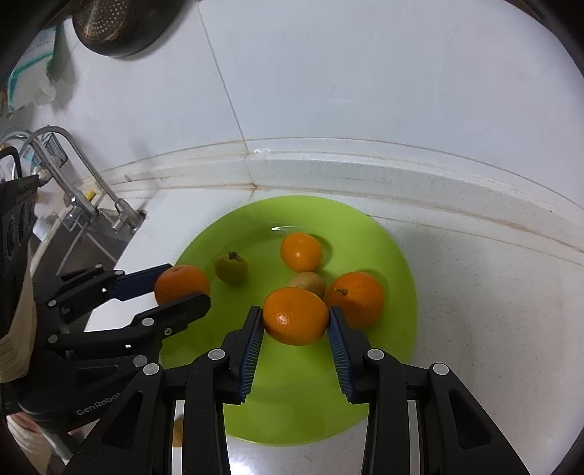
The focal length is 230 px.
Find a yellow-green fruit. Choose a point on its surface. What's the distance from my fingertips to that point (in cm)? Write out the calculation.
Where the fingertips would meet: at (297, 313), depth ≈ 12.9 cm
Yellow-green fruit: at (230, 266), depth ≈ 18.3 cm
Ahead = object depth - fingertip depth = 18.3 - 12.9 = 5.4 cm
Right of the fingertips ≈ -5.6 cm
Down from the fingertips ≈ -2.4 cm
Distance = sqrt(ahead^2 + right^2 + down^2) = sqrt(5.4^2 + (-5.6)^2 + (-2.4)^2) = 8.1 cm
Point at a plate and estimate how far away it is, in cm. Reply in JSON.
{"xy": [296, 403], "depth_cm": 12.7}
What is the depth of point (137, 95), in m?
0.198
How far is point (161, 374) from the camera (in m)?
0.061
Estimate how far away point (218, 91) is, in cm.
18.8
